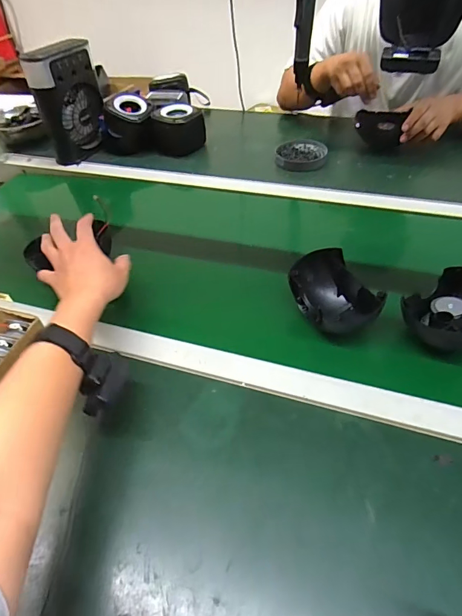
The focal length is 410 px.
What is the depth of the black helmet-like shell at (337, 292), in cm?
54.8
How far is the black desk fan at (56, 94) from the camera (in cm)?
93.9
